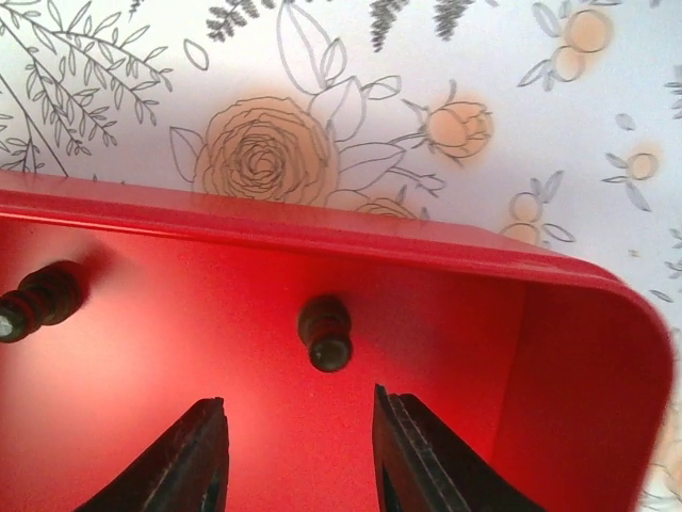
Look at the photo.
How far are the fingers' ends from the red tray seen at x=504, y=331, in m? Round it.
0.08

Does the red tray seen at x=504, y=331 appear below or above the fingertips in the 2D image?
above

